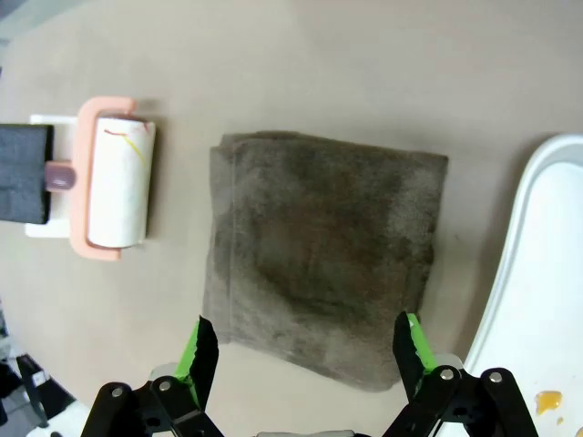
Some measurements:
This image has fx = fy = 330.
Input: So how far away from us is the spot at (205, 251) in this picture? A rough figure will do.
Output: Roughly 0.30 m.
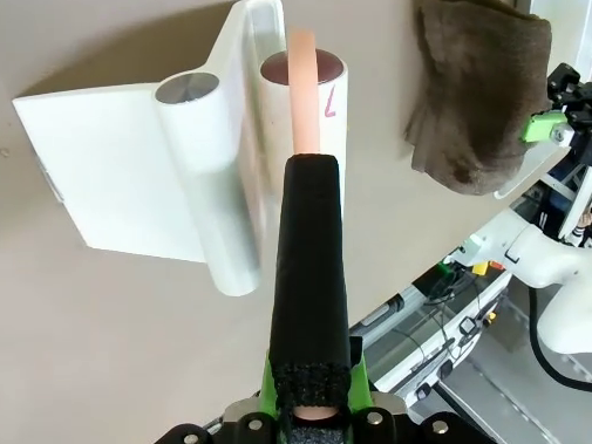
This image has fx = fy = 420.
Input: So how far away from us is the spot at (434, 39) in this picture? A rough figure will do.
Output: Roughly 0.29 m.
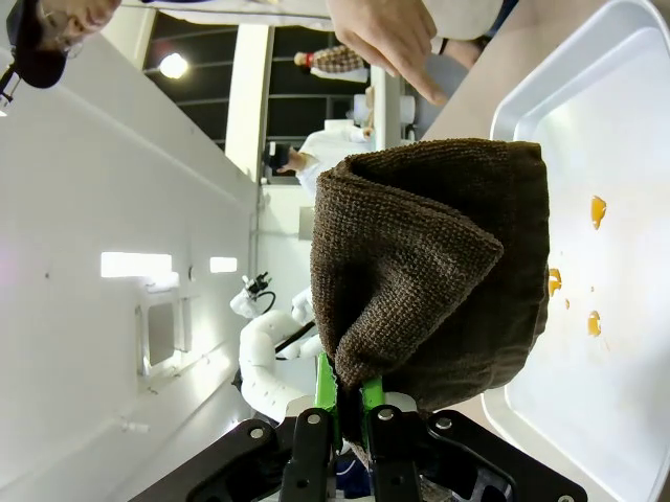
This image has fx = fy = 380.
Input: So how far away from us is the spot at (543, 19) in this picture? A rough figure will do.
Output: Roughly 0.27 m.
